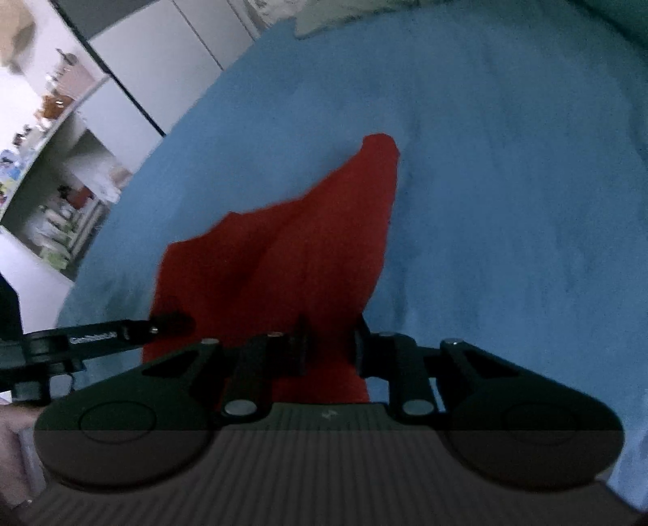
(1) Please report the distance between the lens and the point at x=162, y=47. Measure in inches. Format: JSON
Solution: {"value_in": 30.4}
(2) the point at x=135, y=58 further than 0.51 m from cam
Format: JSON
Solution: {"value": true}
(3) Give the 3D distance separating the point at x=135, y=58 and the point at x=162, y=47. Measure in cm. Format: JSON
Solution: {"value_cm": 15.4}
